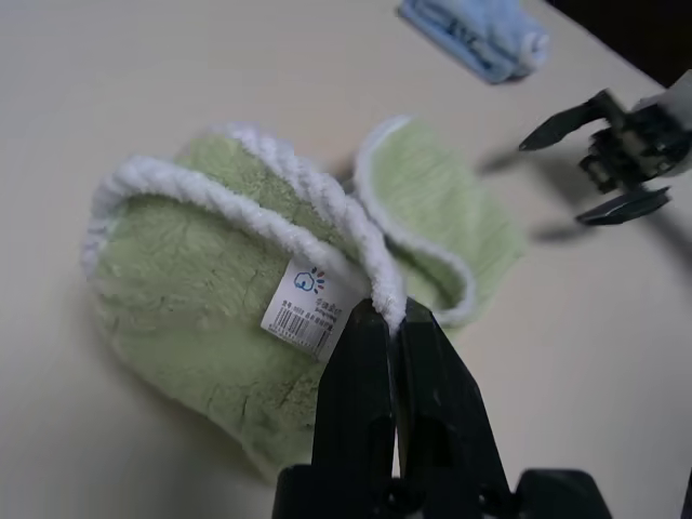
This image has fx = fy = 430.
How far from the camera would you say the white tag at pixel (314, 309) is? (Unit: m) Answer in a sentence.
From where the picture was taken, the white tag at pixel (314, 309) is about 0.124 m away.
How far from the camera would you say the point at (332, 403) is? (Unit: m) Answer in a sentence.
From where the picture was taken, the point at (332, 403) is about 0.079 m away.
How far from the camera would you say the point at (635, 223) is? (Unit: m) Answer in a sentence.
From where the picture was taken, the point at (635, 223) is about 0.385 m away.
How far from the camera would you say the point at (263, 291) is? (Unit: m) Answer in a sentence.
From where the picture was taken, the point at (263, 291) is about 0.126 m away.
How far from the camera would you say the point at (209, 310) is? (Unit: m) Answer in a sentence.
From where the picture was taken, the point at (209, 310) is about 0.128 m away.
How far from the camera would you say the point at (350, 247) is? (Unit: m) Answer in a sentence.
From where the picture was taken, the point at (350, 247) is about 0.118 m away.
